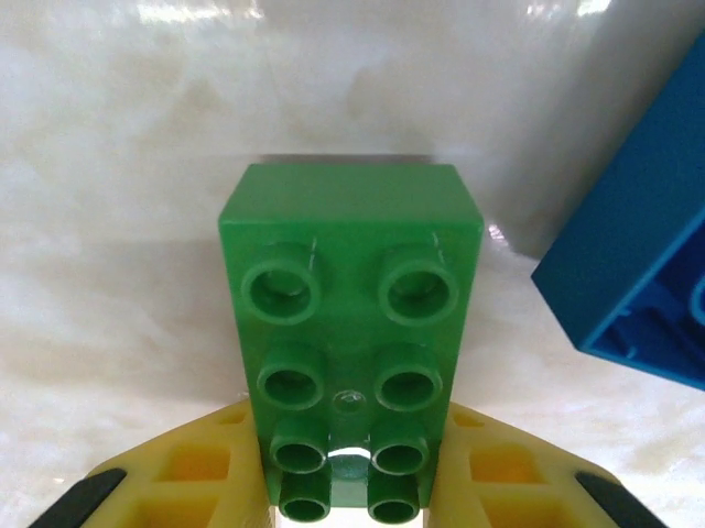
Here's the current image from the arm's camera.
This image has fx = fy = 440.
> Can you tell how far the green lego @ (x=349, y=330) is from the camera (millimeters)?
62mm
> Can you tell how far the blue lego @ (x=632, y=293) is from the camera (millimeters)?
55mm
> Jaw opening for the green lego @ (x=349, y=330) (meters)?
0.032m
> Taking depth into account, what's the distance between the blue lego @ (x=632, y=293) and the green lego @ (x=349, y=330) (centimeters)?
3.7cm
